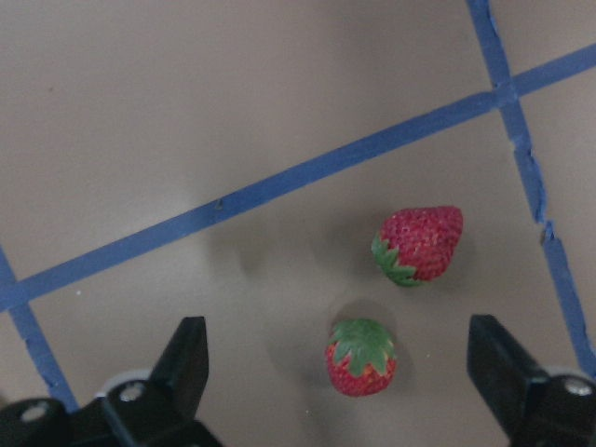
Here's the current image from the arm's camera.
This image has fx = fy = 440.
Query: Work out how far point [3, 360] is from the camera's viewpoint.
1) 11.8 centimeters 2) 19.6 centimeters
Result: 2
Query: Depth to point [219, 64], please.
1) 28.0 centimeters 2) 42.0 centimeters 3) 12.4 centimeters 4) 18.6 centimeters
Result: 4
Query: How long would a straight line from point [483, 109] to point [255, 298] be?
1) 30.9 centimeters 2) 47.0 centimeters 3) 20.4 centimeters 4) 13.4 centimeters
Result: 4
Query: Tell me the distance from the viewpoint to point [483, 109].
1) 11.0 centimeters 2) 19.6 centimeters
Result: 2
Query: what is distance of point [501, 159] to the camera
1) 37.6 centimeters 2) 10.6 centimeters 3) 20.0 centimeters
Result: 3
